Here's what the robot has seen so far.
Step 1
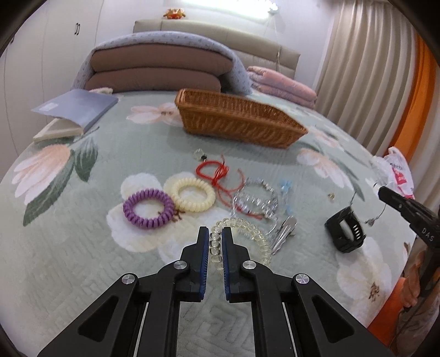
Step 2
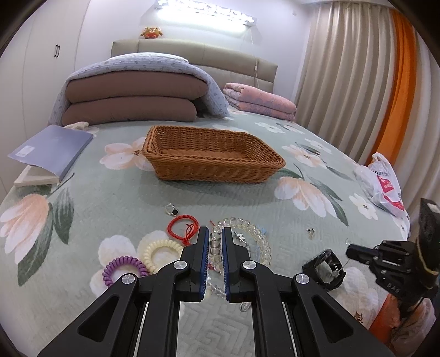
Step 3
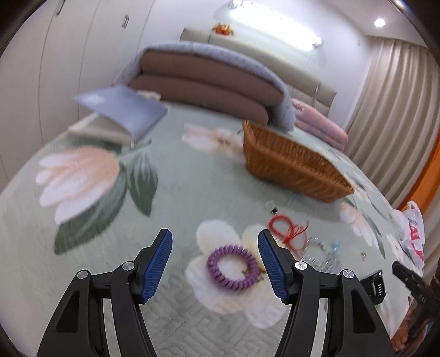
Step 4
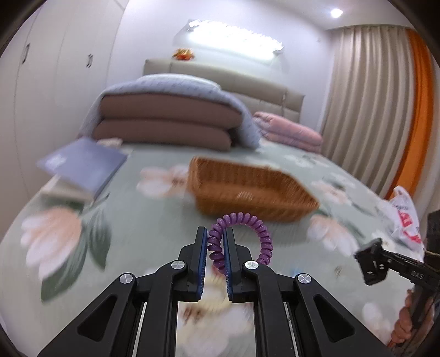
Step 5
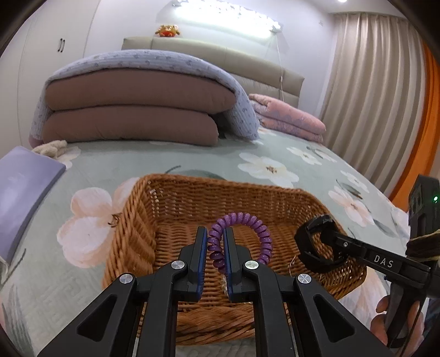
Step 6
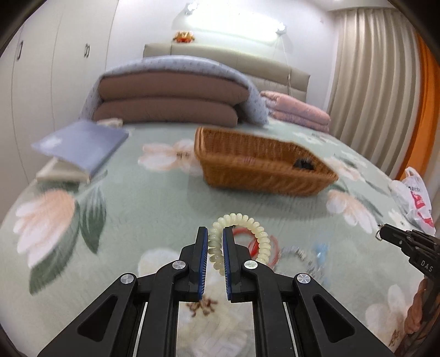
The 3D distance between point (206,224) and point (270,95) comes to one hundred forty-six centimetres.
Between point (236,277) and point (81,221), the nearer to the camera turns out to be point (236,277).
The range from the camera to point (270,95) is one hundred twenty-nine centimetres.
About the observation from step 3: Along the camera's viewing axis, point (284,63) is one hundred thirty-five centimetres out.
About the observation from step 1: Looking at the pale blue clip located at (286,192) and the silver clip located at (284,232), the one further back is the pale blue clip.
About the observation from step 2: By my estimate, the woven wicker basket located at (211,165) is twenty-nine centimetres from the camera.
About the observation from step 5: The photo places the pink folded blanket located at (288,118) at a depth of one hundred eight centimetres.
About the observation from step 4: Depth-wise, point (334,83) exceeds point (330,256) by one hundred thirty-four centimetres.
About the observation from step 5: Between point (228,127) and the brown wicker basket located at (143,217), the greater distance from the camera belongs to point (228,127).
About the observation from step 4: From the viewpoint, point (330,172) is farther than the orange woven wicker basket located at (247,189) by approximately forty-seven centimetres.
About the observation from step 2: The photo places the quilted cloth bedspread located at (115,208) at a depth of twenty-four centimetres.
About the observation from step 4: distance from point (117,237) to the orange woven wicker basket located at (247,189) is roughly thirty-three centimetres
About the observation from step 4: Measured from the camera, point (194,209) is thirty-four centimetres away.
